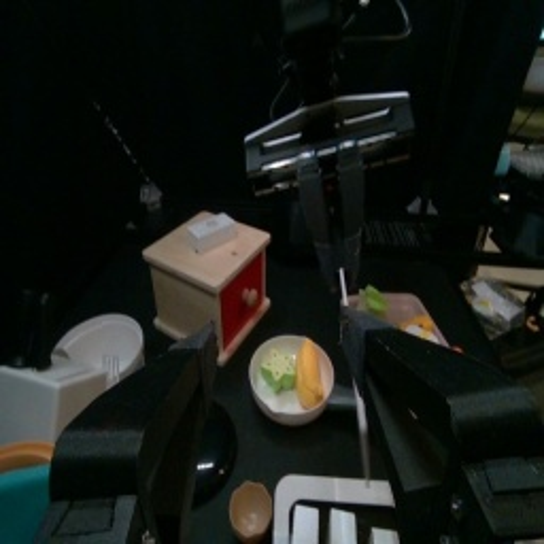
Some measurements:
* **distance camera to point <83, 309>:** 53.7 cm
* **lens-to-point <523, 438> distance:** 7.2 cm
* **viewer distance to point <86, 290>:** 57.4 cm
* **depth reading for point <268, 470>:** 35.2 cm
* **measured depth of point <111, 45>:** 67.1 cm
* **deeper object, point <496, 447> vs point <292, 402>:** point <292, 402>
